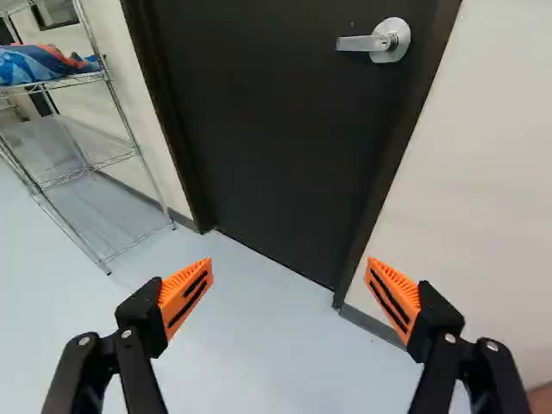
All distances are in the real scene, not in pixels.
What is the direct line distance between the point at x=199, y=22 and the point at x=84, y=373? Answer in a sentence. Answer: The point at x=84, y=373 lies at a distance from the point at x=199, y=22 of about 0.794 m.
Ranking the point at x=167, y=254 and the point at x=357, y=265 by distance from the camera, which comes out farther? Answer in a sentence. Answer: Comparing the point at x=167, y=254 with the point at x=357, y=265, the object at greater depth is the point at x=167, y=254.
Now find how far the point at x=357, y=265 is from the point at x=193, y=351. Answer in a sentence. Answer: The 3D distance between the point at x=193, y=351 and the point at x=357, y=265 comes to 0.661 m.
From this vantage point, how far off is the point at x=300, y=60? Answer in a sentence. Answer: The camera depth at the point at x=300, y=60 is 0.495 m.
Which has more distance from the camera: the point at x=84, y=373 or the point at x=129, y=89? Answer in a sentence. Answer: Depth comparison of the point at x=129, y=89 and the point at x=84, y=373: the farther is the point at x=129, y=89.
